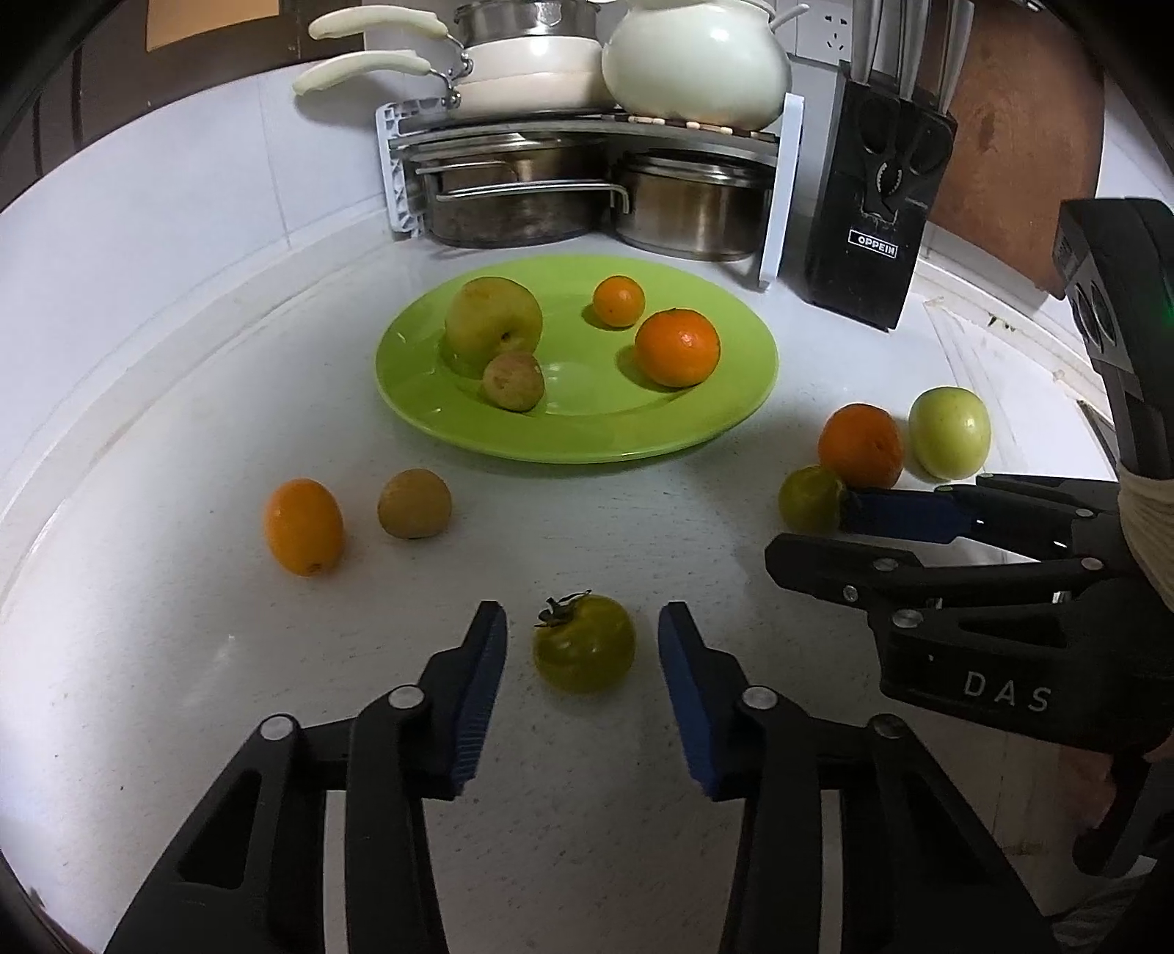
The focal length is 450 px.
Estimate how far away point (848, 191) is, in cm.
23.8
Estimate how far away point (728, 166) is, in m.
0.29
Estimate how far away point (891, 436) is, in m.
0.15
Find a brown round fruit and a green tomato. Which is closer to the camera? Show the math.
Brown round fruit: at (413, 503), depth ≈ 15.0 cm
Green tomato: at (584, 652), depth ≈ 11.4 cm
Depths: 11.4 < 15.0
Answer: green tomato
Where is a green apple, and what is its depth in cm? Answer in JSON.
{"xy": [949, 431], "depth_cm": 16.0}
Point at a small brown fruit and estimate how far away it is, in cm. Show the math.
Pixel: (514, 380)
Edge pixels: (481, 382), (544, 382)
Apparent span = 544 − 481 = 63 px
True span ≈ 2.8 cm
Depth = focal length × true span / apparent span = 450 × 2.8 / 63 = 20.0 cm
